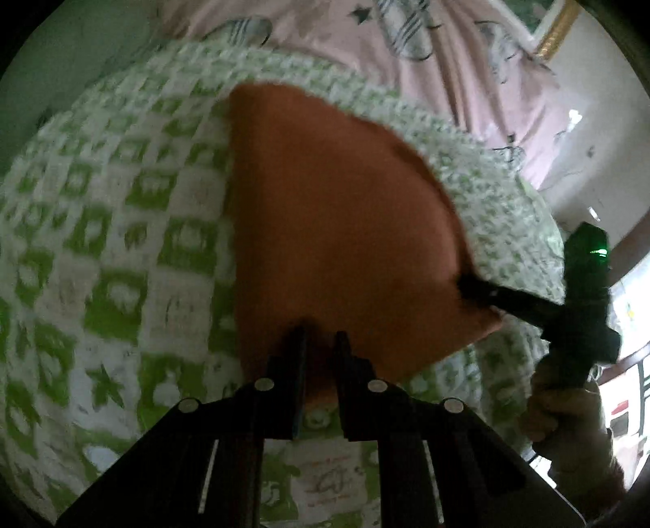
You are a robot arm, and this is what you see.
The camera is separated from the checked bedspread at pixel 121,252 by 125mm.
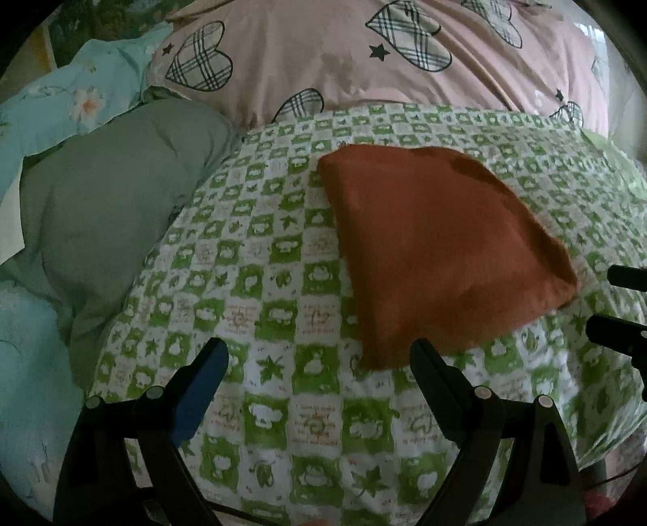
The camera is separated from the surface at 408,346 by 163mm.
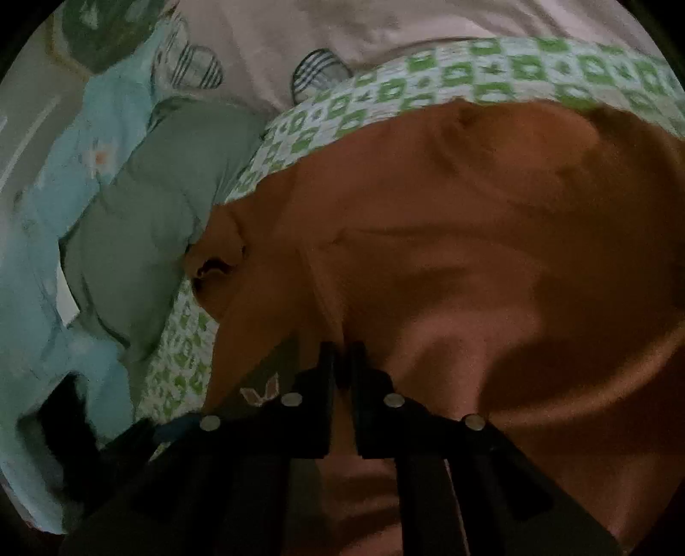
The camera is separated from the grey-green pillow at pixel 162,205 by 377mm.
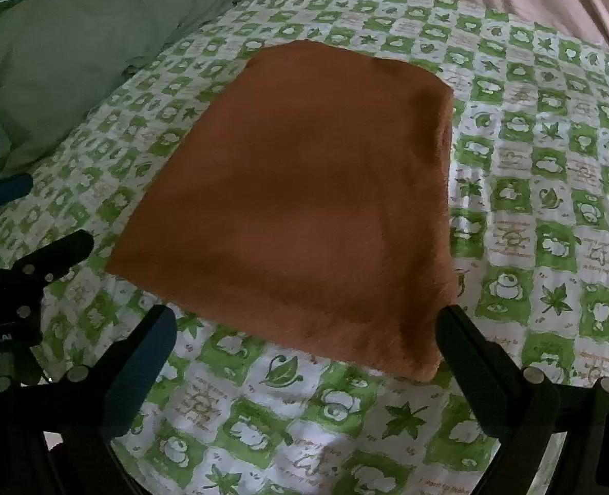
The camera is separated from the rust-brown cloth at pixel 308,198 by 211mm.
